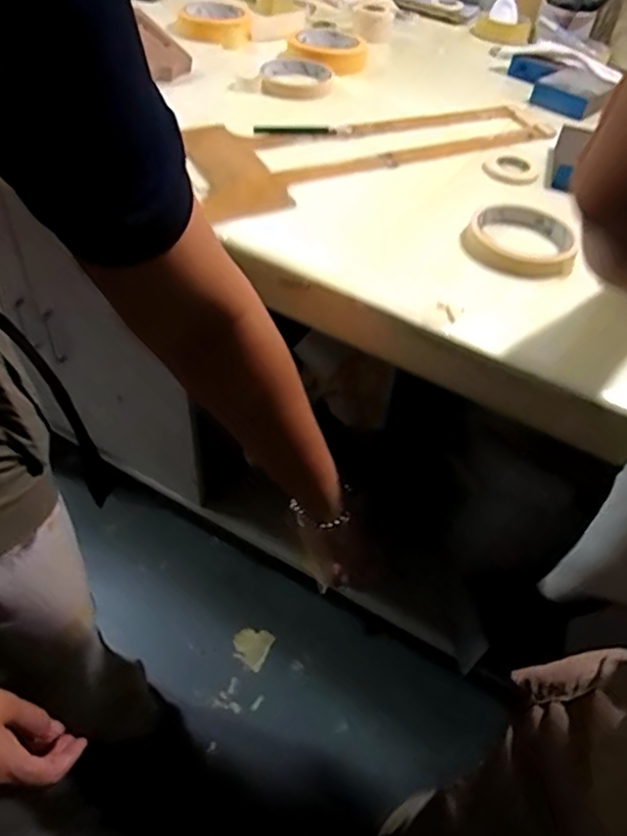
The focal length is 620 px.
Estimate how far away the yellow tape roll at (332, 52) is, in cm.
75.5
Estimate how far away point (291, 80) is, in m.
0.699
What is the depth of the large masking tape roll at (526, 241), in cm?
51.5
